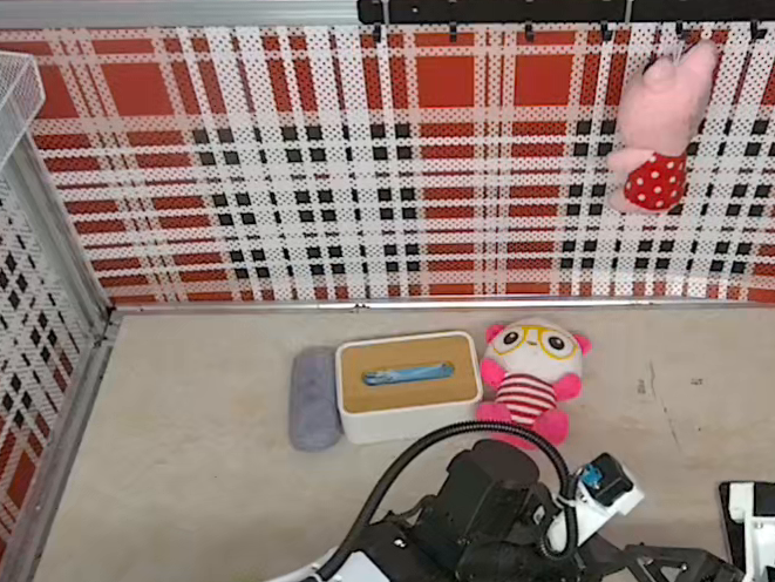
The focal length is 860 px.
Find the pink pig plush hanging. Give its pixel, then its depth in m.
(650, 171), 0.994 m
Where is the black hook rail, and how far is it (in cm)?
(684, 11), 89.0 cm
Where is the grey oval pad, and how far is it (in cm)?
(315, 424), 107.3 cm
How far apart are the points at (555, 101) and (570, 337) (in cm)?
29.1
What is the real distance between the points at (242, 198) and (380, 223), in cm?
18.6
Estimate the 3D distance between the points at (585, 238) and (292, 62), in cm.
46.6
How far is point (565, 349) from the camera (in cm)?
109.5
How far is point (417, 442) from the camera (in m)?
0.70
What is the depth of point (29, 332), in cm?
110.8
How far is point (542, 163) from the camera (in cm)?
111.5
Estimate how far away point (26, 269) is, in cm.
110.5
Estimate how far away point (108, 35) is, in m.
0.95
